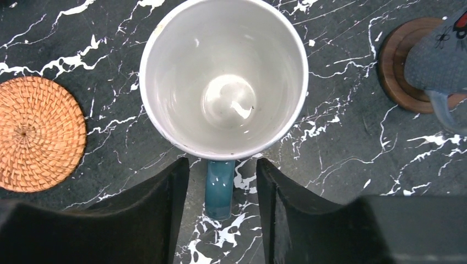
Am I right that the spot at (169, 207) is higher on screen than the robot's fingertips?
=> No.
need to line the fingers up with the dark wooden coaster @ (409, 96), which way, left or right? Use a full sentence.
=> For alignment with the dark wooden coaster @ (409, 96), the direction of travel is right.
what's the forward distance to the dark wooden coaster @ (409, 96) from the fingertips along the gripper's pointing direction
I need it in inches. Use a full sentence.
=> Projected onto the approach axis, the distance from the fingertips to the dark wooden coaster @ (409, 96) comes to 3.2 in.
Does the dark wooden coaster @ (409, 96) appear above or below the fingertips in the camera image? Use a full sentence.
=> The dark wooden coaster @ (409, 96) appears above the fingertips in the camera image.
